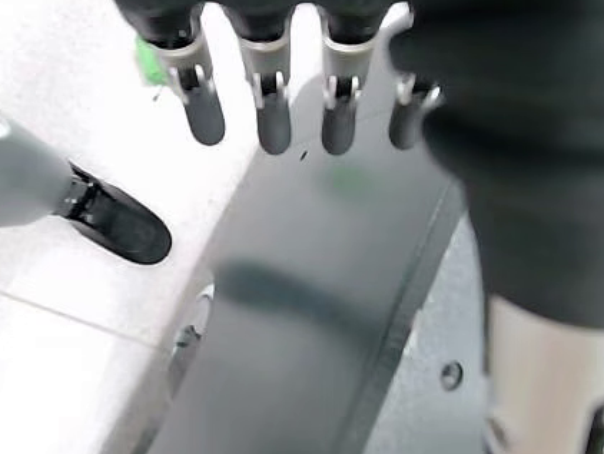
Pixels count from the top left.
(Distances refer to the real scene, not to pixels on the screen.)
### How distant is pixel column 358, row 85 from pixel column 474, row 397? Round it.
13 cm

### How far do you reckon pixel column 248, row 10 is from pixel column 491, row 401? Round it.
8 cm

### which one is more distant pixel column 268, row 122 or pixel column 491, row 401
pixel column 268, row 122

### Distance of pixel column 454, row 234 from the lens? Round it.
17 cm

### How much distance separates the camera from pixel column 248, row 10? Round it.
9 cm

### Kindly provide the distance between pixel column 268, row 122 and pixel column 454, row 234. Round it.
8 cm

### Camera-to-pixel column 474, row 397 range? Round it.
17 cm

